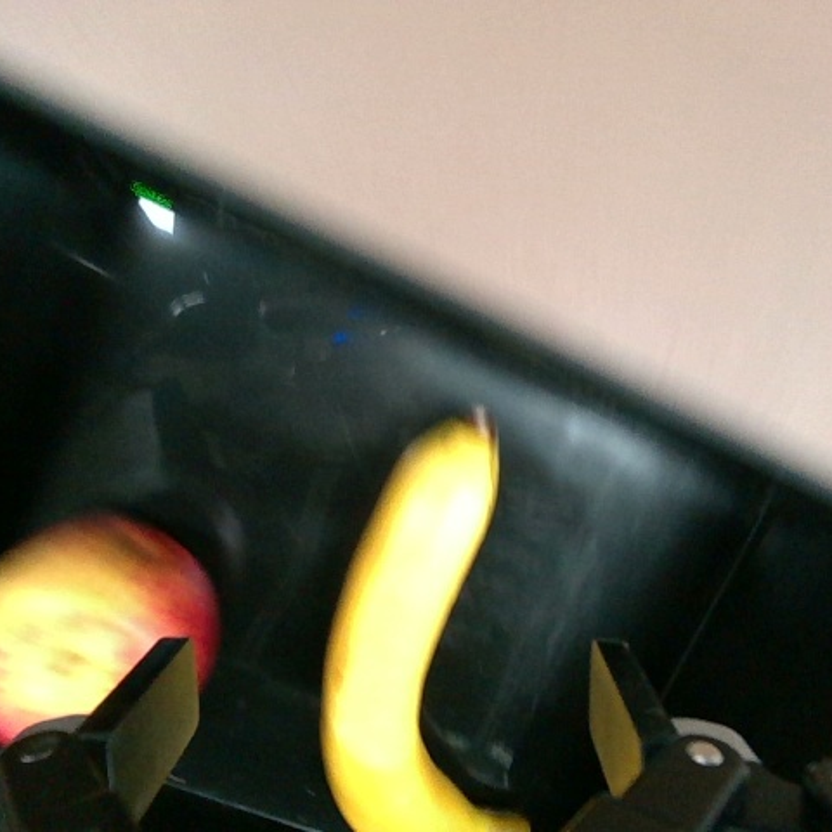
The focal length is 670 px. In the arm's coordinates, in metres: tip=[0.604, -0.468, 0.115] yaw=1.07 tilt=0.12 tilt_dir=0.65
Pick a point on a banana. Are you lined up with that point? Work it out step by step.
Banana: pixel (397, 642)
Where the gripper would land: (383, 576)
Offset right in the picture ≈ 0.005 m
Offset up in the picture ≈ -0.024 m
Picture right, in the arm's axes = (cos(yaw), sin(yaw)) = (cos(1.07), sin(1.07)) = (0.480, 0.877)
Picture up, in the arm's axes = (-sin(yaw), cos(yaw)) = (-0.877, 0.480)
Move = offset right * picture right + offset up * picture up = 0.005 * (0.480, 0.877) + (-0.024) * (-0.877, 0.480) = (0.023, -0.007) m
Target = tip + move = (0.604, -0.468) + (0.023, -0.007) = (0.627, -0.475) m
Distance to move = sqrt(0.023^2 + (-0.007)^2) = 0.024 m
Lined up (within 0.02 m)? 0.024 >= 0.02, so no
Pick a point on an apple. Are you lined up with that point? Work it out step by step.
Apple: pixel (73, 624)
Where the gripper would land: (383, 576)
Offset right in the picture ≈ -0.095 m
Offset up in the picture ≈ -0.003 m
Picture right, in the arm's axes = (cos(yaw), sin(yaw)) = (cos(1.07), sin(1.07)) = (0.480, 0.877)
Picture up, in the arm's axes = (-sin(yaw), cos(yaw)) = (-0.877, 0.480)
Move = offset right * picture right + offset up * picture up = -0.095 * (0.480, 0.877) + (-0.003) * (-0.877, 0.480) = (-0.043, -0.085) m
Target = tip + move = (0.604, -0.468) + (-0.043, -0.085) = (0.561, -0.553) m
Distance to move = sqrt((-0.043)^2 + (-0.085)^2) = 0.095 m
Lined up (within 0.02 m)? 0.095 >= 0.02, so no
